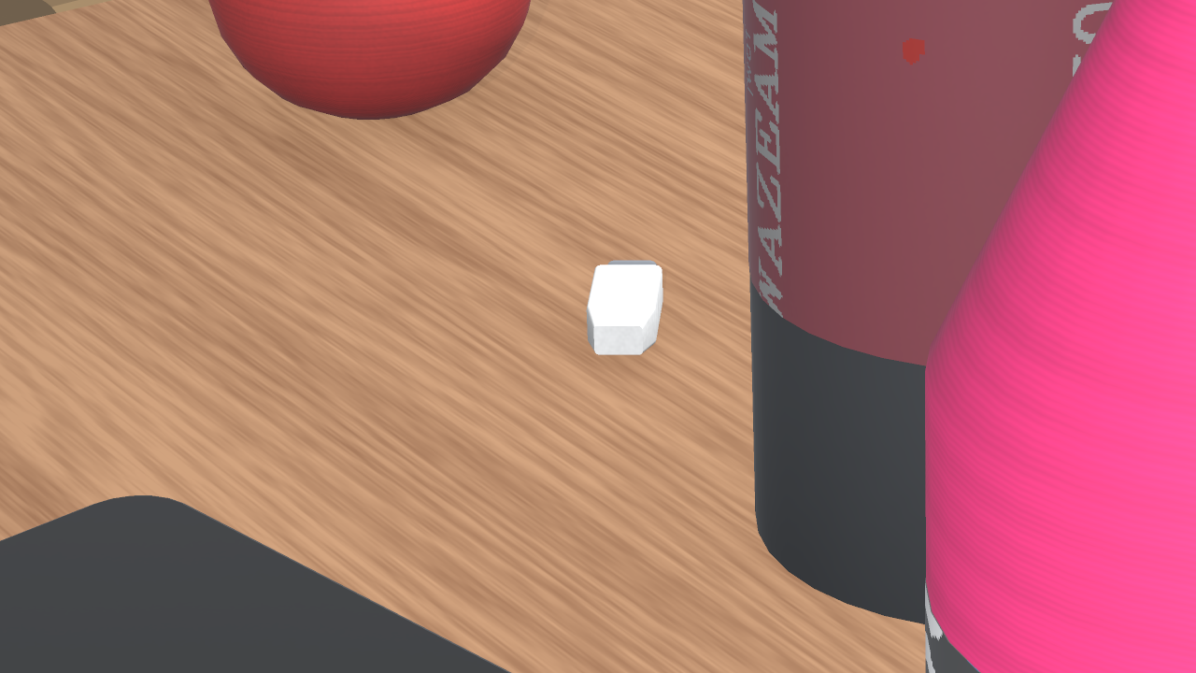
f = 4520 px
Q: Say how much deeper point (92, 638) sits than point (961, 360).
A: 248 millimetres.
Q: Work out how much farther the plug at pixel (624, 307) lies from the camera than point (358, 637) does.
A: 101 millimetres.
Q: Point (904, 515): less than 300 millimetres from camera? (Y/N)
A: N.
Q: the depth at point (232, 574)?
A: 636 millimetres.
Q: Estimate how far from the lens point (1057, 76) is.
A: 596 millimetres.
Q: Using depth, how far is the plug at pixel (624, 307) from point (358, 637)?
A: 117 millimetres.
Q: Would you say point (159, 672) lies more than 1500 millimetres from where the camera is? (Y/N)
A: N.
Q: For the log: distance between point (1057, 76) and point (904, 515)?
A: 69 millimetres.
